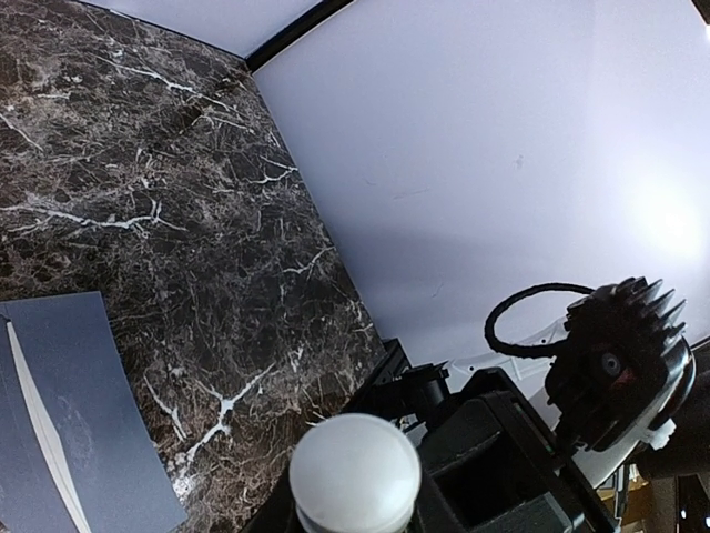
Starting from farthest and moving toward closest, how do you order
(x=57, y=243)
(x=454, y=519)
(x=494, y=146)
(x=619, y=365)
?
(x=494, y=146) → (x=57, y=243) → (x=619, y=365) → (x=454, y=519)

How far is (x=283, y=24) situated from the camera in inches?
29.07

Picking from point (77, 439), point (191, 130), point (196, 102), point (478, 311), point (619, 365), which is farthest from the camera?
point (478, 311)

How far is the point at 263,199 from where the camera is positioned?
596 millimetres

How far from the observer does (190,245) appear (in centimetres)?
42.2

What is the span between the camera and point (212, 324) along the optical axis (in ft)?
1.325

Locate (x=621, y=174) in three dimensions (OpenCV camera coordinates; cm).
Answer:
(52.1, -17.6, 57.4)

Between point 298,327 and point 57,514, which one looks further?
point 298,327

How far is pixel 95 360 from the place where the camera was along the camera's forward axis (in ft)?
0.872

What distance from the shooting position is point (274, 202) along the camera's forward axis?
624mm

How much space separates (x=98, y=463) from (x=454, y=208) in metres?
0.693

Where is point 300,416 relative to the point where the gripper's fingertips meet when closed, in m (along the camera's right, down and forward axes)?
(-0.061, 0.136, 0.368)

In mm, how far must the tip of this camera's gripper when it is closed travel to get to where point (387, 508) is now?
47

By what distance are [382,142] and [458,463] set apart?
708 millimetres

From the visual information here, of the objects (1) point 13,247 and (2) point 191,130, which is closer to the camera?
(1) point 13,247

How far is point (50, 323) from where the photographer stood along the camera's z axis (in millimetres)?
241

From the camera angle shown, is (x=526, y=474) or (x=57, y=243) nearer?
(x=526, y=474)

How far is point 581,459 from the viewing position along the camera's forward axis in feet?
0.446

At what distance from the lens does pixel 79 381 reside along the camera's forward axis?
0.244m

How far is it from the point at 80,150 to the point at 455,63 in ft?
2.186

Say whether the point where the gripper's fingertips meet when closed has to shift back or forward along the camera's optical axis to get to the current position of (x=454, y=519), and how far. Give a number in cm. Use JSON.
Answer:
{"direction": "back", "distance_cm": 3.2}

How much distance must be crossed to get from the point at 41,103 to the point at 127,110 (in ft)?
0.409

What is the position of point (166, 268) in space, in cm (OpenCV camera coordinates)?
(-19.3, 0.0, 38.0)

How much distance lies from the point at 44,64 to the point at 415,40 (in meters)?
0.667

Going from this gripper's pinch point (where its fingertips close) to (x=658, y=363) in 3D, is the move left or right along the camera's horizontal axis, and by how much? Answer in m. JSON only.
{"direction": "right", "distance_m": 0.077}

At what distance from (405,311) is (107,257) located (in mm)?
606

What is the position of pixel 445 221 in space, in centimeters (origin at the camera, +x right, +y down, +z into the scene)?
(19.6, -9.2, 73.2)
